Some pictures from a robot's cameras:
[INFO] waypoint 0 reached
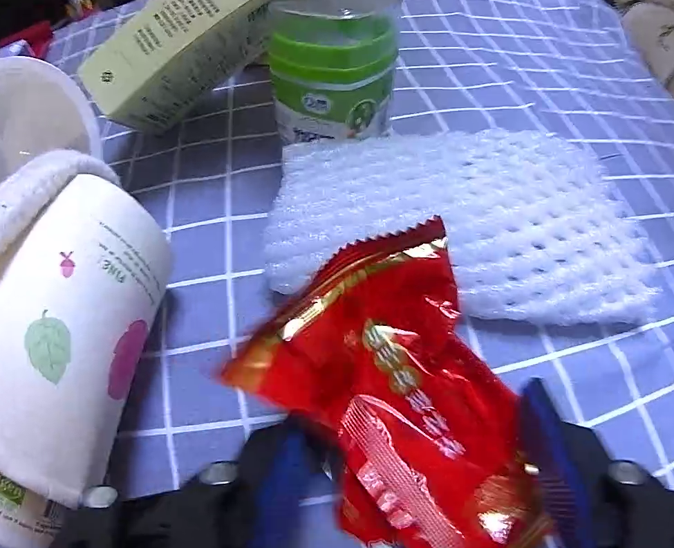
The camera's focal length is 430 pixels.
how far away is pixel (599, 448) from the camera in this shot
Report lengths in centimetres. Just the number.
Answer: 7.3
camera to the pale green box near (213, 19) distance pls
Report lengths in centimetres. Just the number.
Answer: 13.6
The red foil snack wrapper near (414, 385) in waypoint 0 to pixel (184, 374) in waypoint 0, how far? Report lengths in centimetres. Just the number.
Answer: 7.4
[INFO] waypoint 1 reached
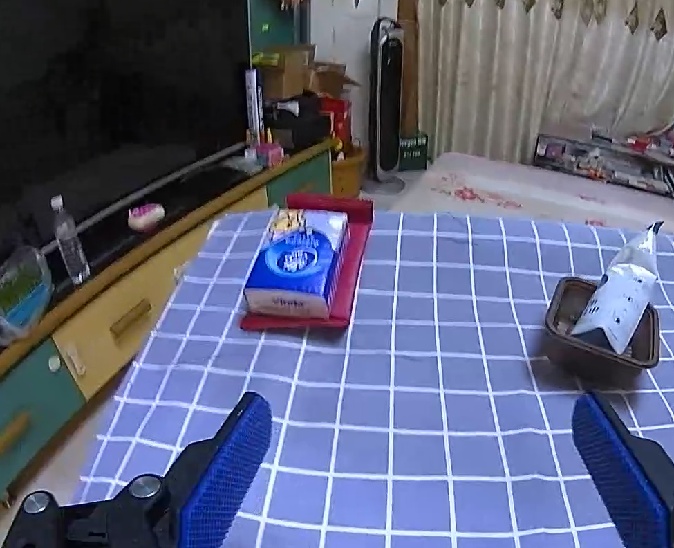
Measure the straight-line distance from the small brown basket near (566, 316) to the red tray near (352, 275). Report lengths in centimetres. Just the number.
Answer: 14.0
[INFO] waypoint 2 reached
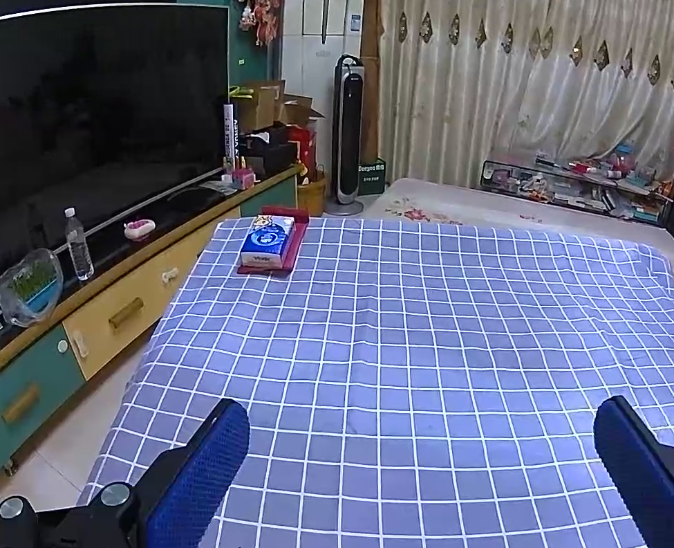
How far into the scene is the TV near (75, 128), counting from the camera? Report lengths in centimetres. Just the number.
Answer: 126.7
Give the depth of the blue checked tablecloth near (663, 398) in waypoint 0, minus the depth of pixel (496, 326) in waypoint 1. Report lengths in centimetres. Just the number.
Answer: -13.4
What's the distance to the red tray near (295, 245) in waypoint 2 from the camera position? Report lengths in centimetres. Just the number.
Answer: 55.0
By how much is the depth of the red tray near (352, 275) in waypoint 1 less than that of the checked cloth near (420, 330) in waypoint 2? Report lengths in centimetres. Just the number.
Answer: 12.6
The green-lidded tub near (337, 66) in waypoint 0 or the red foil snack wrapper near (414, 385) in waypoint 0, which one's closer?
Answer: red foil snack wrapper
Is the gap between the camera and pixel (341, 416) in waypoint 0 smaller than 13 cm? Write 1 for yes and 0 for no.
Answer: 1
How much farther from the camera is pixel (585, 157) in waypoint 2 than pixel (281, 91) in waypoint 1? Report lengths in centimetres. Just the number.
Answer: 70.3
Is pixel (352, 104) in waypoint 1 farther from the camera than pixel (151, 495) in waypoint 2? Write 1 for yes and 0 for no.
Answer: 1
